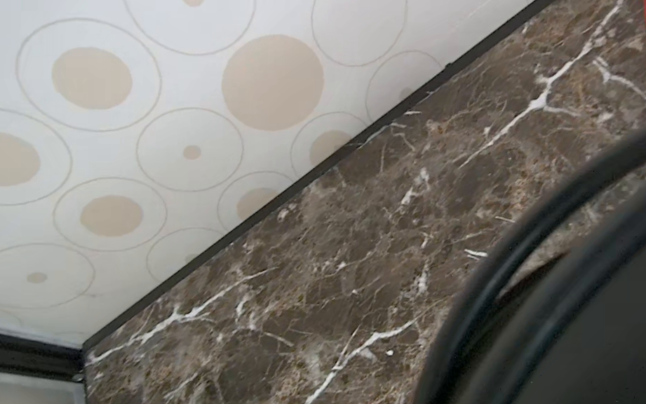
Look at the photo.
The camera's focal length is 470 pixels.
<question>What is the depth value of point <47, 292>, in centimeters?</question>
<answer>61.6 centimeters</answer>
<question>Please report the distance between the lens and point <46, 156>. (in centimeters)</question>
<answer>50.2 centimeters</answer>
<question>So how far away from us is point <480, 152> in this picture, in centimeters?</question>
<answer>45.9 centimeters</answer>
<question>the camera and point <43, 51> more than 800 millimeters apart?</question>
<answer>nope</answer>
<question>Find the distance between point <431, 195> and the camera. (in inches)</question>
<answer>18.5 inches</answer>
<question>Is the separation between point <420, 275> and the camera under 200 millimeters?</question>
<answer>nope</answer>
